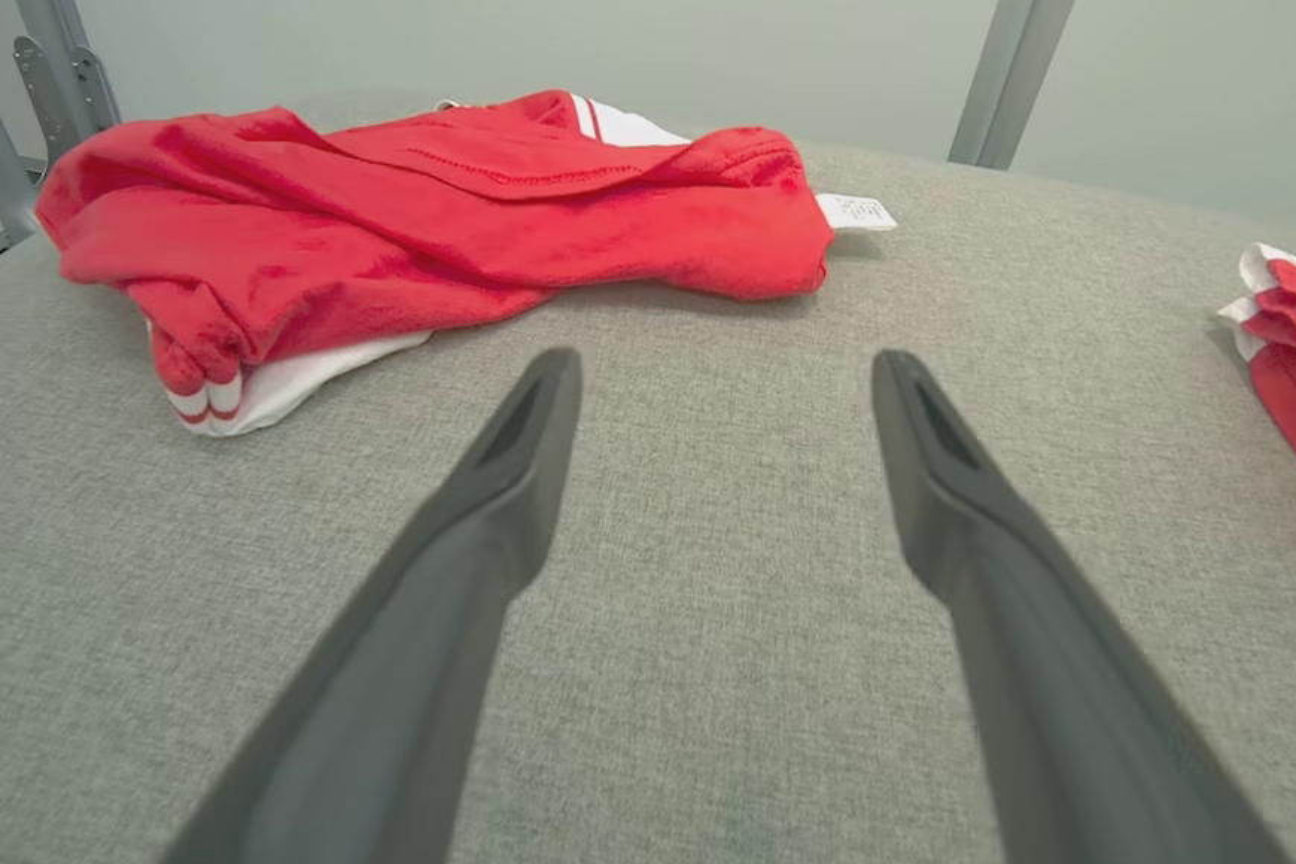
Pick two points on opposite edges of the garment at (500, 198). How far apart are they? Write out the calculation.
Real size ≈ 25.7 cm
Opposite edges: (126, 291), (775, 131)
Size in the image = √((775 − 126)² + (291 − 131)²) = 668 px
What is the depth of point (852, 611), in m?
0.190
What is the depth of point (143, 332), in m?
0.249
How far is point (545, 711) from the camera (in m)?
0.167
